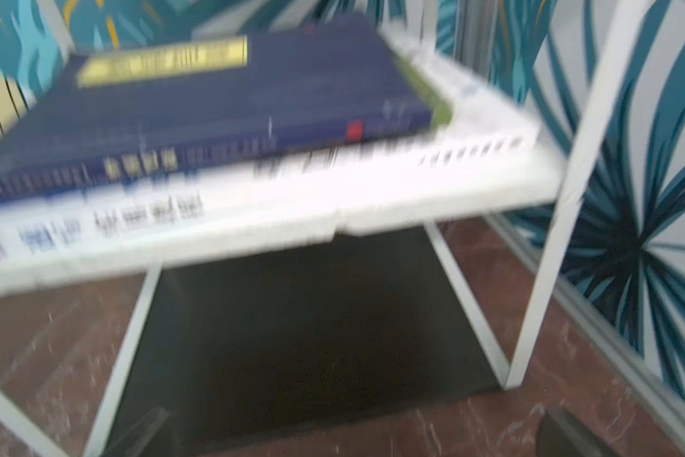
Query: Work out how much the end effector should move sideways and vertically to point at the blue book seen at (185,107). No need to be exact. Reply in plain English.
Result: 80 millimeters left and 51 millimeters up should do it.
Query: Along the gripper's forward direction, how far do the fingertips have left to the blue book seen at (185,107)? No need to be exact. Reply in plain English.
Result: 112 millimeters forward.
